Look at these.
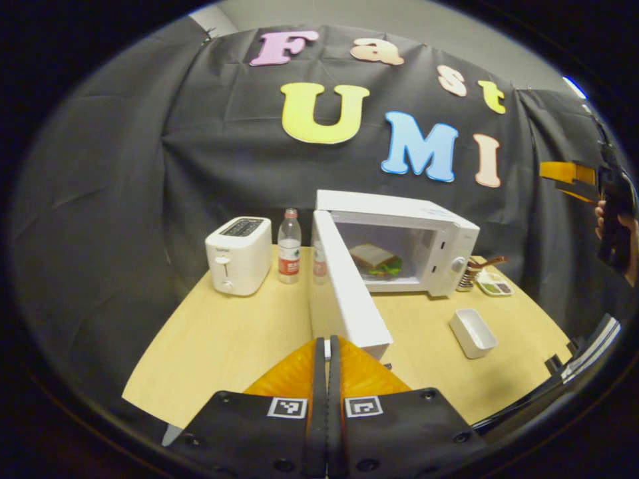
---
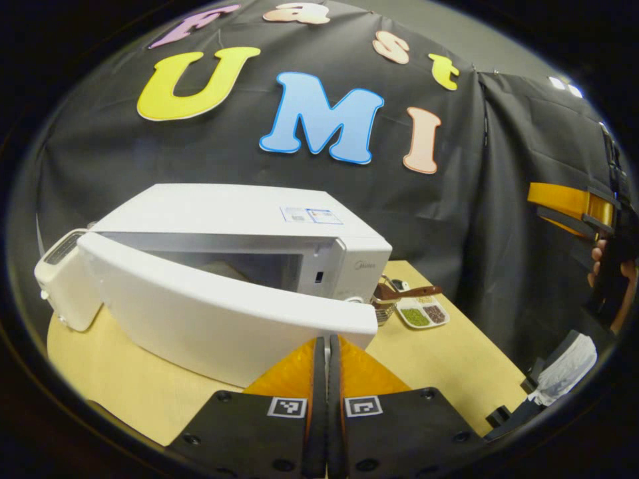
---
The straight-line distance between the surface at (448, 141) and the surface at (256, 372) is 1.05 meters.
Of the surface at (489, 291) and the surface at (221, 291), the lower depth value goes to the surface at (221, 291).
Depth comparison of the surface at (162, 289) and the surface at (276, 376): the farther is the surface at (162, 289).
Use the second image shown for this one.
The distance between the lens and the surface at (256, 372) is 0.19 meters.
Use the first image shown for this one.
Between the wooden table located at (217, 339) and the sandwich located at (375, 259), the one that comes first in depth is the wooden table.
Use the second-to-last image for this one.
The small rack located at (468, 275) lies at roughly 0.59 meters from the camera.
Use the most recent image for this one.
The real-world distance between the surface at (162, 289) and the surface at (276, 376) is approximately 0.12 meters.
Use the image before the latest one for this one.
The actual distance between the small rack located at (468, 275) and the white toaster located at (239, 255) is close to 0.72 meters.
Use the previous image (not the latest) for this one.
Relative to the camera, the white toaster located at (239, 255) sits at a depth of 0.49 meters.
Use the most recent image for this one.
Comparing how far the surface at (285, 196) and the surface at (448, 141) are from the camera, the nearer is the surface at (285, 196).
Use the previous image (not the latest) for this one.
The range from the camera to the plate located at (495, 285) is 0.63 meters.
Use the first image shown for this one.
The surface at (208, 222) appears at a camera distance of 0.84 meters.
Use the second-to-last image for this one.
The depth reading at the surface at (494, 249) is 0.89 meters.
